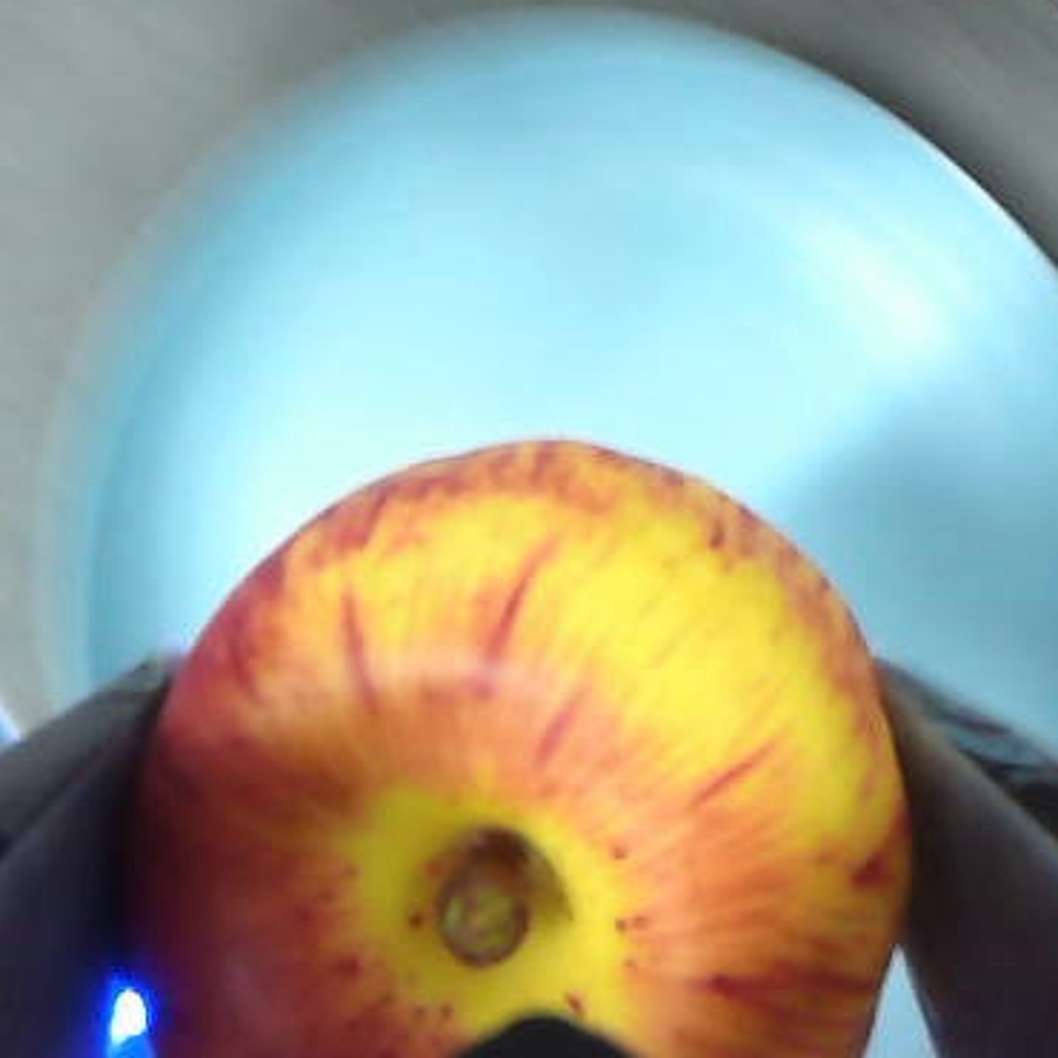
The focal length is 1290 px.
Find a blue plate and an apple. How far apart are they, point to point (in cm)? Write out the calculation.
Blue plate: at (630, 233), depth ~ 25.6 cm
Apple: at (530, 742), depth ~ 9.7 cm
Offset across the image ~ 6.7 cm
Depth offset = 25.6 - 9.7 = 15.9 cm
Distance = sqrt(offset across the image**2 + depth offset**2) = sqrt(6.7**2 + 15.9**2) = 17.3 cm
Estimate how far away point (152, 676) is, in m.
0.122
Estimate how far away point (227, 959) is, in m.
0.101
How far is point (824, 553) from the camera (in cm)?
24.2
